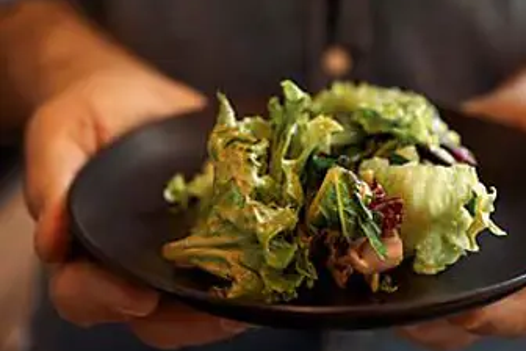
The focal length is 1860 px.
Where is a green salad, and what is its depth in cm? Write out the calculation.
Location: (329, 195)
Opposite edges: (172, 204), (476, 173)
Apparent size = √((476 − 172)² + (204 − 173)²) = 306 px
True size ≈ 12.6 cm
Distance = focal length × true size ÷ apparent size = 1860 × 12.6 ÷ 306 = 76.6 cm
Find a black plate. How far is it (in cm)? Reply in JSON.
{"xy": [468, 284], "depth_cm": 73.2}
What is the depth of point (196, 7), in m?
0.964
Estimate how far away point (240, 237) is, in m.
0.751
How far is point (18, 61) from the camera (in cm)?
97.2
